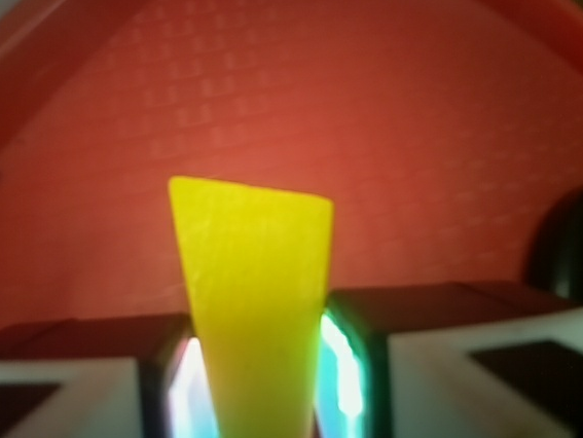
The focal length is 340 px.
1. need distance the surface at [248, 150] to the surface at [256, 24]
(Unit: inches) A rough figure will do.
I get 2 in.
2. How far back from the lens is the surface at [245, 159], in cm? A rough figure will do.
Somewhere near 9 cm.
